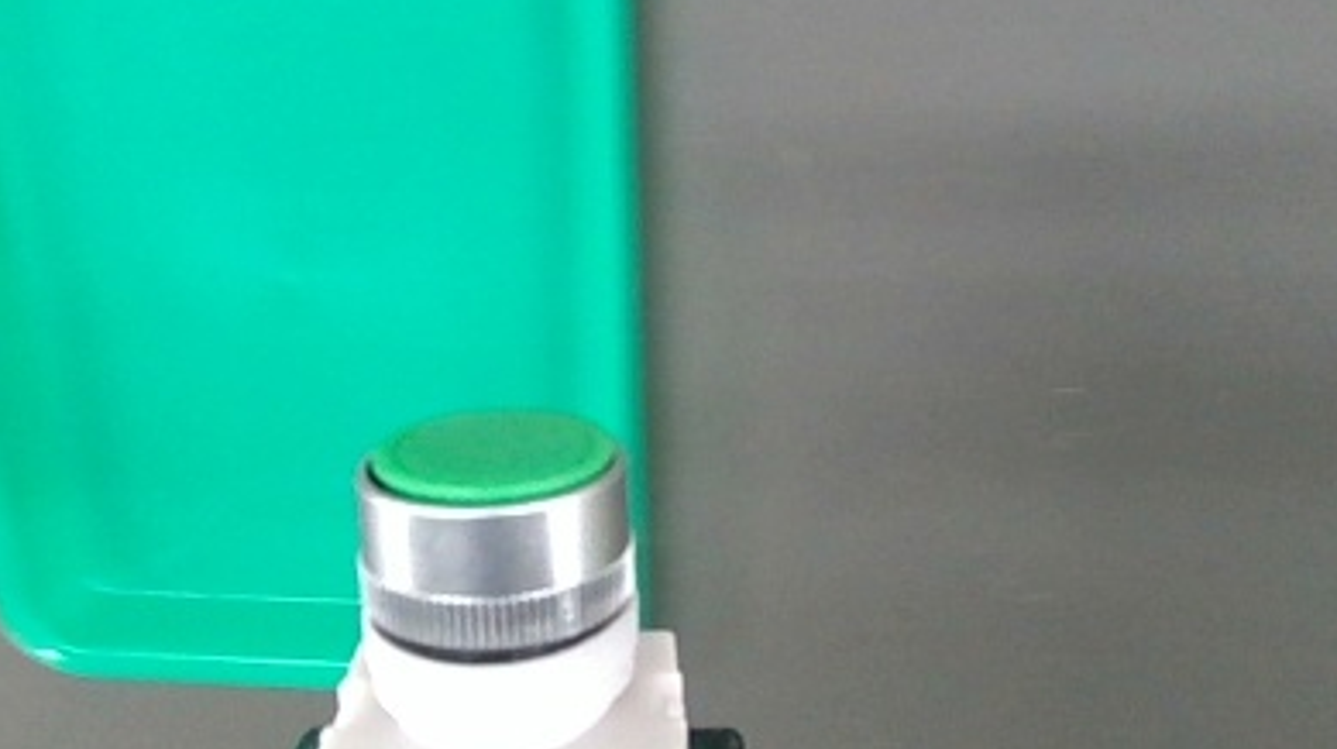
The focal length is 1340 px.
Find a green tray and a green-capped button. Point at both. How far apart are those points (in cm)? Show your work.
Green tray: at (259, 87), depth ~ 47.5 cm
Green-capped button: at (479, 462), depth ~ 14.2 cm
Difference in the image plane ~ 15.5 cm
Depth difference = 47.5 - 14.2 = 33.3 cm
Total distance = sqrt(difference in the image plane**2 + depth difference**2) = sqrt(15.5**2 + 33.3**2) = 36.7 cm
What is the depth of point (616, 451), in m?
0.147
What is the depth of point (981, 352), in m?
0.480
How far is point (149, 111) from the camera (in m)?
0.483
